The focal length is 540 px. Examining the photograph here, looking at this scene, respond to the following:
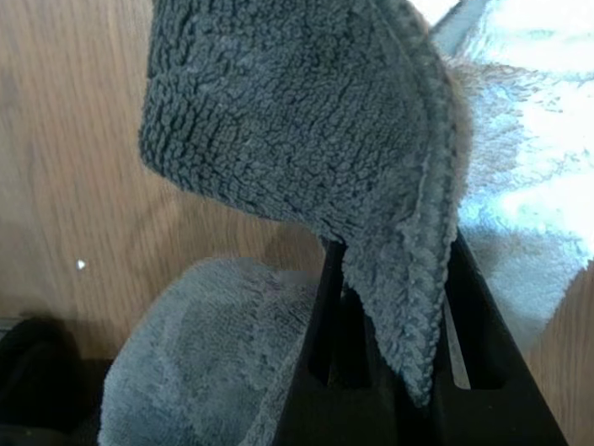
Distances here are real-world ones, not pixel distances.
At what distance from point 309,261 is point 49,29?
0.294 meters

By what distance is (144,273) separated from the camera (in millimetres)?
546

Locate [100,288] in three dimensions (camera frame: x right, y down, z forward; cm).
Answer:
(-19.6, 6.6, 56.0)

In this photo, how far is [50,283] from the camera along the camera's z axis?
56.5 centimetres

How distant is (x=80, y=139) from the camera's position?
500mm

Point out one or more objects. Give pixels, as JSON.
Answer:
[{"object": "cloth", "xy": [297, 85]}]

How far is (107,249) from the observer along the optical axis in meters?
0.540

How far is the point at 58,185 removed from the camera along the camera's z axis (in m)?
0.521

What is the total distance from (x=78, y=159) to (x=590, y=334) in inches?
20.15

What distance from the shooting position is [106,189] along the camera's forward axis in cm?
51.6

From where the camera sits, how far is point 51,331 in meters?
0.565

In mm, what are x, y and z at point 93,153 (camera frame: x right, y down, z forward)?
(-180, -61, 504)

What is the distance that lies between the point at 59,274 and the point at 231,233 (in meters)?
0.184

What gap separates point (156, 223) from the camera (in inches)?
20.55
